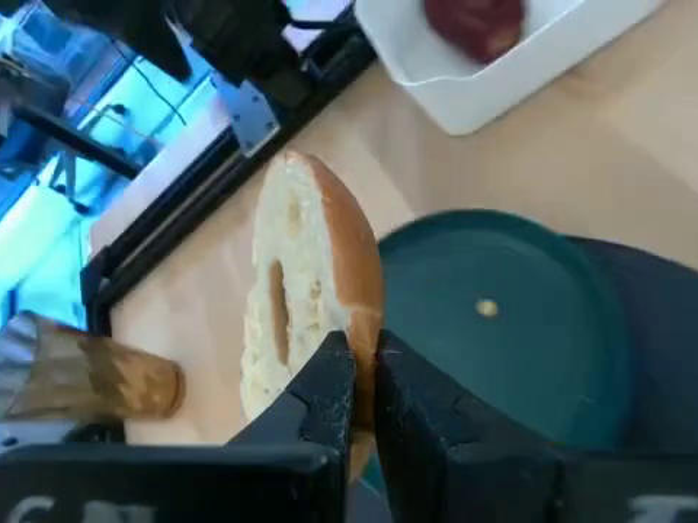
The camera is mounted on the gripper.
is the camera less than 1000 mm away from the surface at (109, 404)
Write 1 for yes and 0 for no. 1
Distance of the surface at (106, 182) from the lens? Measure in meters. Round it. 2.60 m
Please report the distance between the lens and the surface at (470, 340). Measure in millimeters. 317 mm
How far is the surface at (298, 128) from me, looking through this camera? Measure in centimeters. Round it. 49 cm
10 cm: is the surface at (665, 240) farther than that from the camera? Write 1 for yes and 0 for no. 1
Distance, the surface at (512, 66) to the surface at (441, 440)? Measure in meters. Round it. 0.33 m
